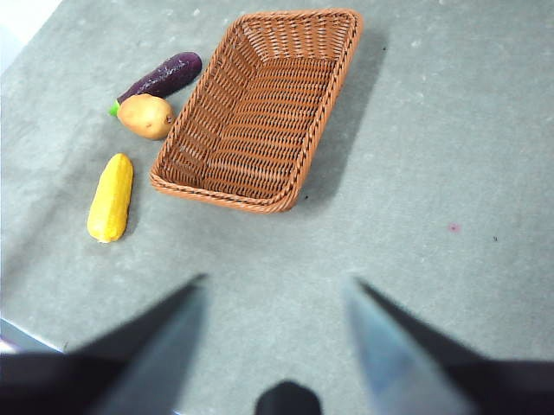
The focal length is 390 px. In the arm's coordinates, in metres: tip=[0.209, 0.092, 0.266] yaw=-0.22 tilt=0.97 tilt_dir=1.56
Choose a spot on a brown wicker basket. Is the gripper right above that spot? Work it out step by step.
Brown wicker basket: pixel (237, 150)
Spot straight below the gripper: (367, 389)
Error right in the image ~ -0.133 m
Error up in the image ~ 0.283 m
Image right, in the arm's axes = (cos(yaw), sin(yaw)) = (cos(-0.22), sin(-0.22)) = (0.976, -0.218)
Image up, in the arm's axes = (-sin(yaw), cos(yaw)) = (0.218, 0.976)
Move = error right * image right + error up * image up = -0.133 * (0.976, -0.218) + 0.283 * (0.218, 0.976) = (-0.068, 0.305) m
Goal = tip + move = (0.209, 0.092) + (-0.068, 0.305) = (0.141, 0.397) m
Distance to move = sqrt((-0.068)**2 + 0.305**2) = 0.312 m
Lined up (within 0.02 m)? 0.312 >= 0.02, so no
